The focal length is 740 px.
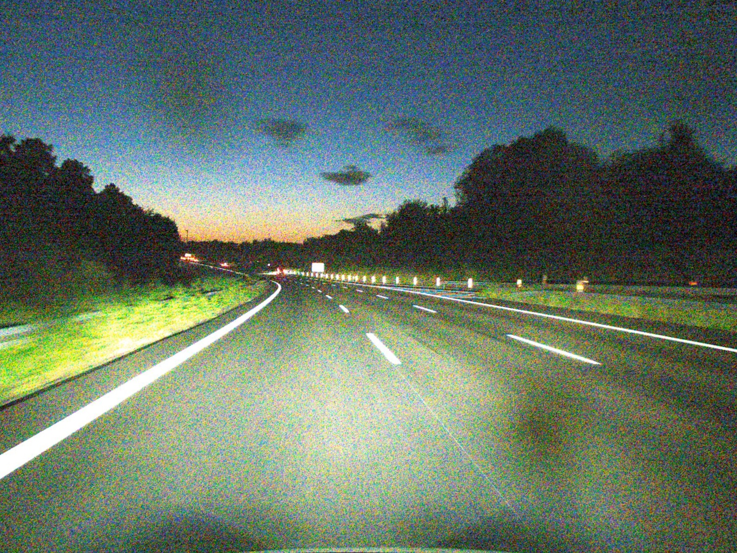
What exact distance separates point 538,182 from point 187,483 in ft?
242

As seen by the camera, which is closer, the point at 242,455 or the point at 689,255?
the point at 242,455

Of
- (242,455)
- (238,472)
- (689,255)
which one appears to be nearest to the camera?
(238,472)

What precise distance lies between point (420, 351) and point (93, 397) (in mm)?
7551

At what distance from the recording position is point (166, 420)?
7.68 metres

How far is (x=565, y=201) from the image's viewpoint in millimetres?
64684

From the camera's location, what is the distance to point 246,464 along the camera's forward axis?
5988mm

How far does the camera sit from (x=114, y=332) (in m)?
14.9

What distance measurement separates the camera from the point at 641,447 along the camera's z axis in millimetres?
6906

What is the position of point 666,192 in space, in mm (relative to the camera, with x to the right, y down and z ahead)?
(20025, -5349, 50604)

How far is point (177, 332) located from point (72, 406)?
37.3 ft

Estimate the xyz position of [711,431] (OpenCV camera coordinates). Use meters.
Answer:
(3.49, 1.50, 7.68)

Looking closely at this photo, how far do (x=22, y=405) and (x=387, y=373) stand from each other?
533cm

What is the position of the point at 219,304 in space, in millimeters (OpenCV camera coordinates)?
(-6246, 1116, 30933)

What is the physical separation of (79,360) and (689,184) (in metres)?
47.0

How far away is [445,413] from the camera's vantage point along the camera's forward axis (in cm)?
839

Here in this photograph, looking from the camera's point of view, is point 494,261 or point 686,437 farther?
point 494,261

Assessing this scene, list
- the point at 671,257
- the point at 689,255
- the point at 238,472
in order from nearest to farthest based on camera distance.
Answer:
the point at 238,472
the point at 689,255
the point at 671,257

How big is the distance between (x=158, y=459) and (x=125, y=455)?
29cm

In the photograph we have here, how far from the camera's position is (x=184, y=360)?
1298 centimetres

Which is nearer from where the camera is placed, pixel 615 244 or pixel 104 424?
pixel 104 424

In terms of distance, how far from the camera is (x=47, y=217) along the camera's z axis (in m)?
78.1

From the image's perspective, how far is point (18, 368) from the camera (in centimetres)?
1008
